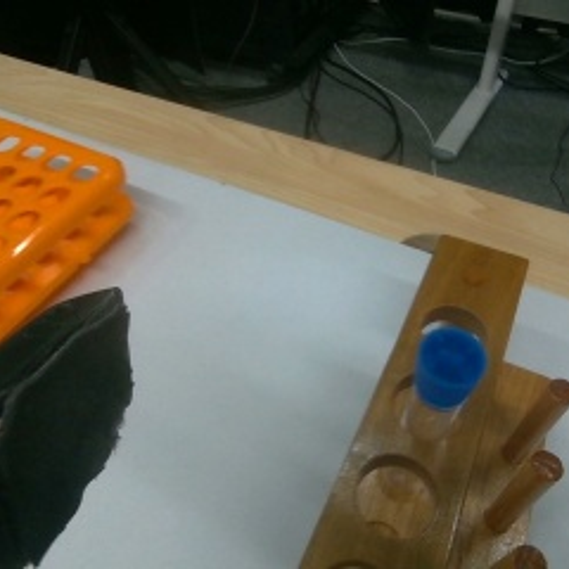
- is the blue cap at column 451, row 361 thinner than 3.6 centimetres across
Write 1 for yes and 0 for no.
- 1
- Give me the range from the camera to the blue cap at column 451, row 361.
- Approximately 12.3 centimetres.
